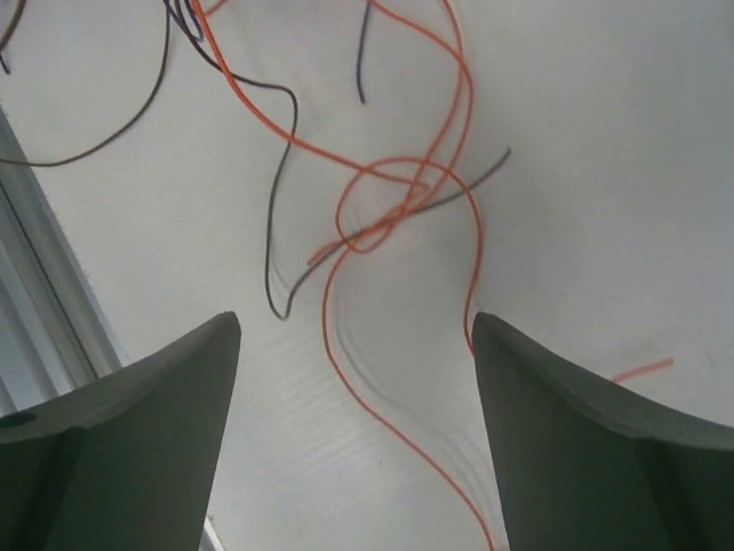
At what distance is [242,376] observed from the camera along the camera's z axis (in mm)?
282

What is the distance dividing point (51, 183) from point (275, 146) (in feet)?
0.437

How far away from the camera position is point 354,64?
0.864 ft

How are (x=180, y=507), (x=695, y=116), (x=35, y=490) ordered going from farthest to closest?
1. (x=695, y=116)
2. (x=180, y=507)
3. (x=35, y=490)

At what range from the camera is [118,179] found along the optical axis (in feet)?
0.935

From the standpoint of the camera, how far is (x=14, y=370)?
0.301 m

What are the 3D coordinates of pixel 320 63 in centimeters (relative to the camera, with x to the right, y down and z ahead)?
(-2.3, -10.9, 26.6)

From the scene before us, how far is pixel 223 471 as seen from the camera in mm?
288

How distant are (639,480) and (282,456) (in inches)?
9.57

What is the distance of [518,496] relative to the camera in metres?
0.113

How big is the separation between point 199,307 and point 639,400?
0.775 feet

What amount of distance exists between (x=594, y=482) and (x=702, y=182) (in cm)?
22.3

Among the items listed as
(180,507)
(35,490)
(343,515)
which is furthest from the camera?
(343,515)

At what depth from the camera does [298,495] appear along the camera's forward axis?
28.3cm

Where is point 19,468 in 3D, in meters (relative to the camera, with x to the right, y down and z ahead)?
(-0.038, 0.021, 0.056)

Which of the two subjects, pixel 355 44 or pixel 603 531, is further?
pixel 355 44

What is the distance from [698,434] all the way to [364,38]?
0.791 ft

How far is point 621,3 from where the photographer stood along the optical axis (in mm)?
246

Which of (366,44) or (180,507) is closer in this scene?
(180,507)

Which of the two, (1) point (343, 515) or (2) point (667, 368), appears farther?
(1) point (343, 515)

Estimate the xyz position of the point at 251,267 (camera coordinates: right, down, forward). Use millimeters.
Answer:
(-61, -5, 278)

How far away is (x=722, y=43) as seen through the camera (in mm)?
241

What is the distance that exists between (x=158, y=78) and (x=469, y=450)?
255mm
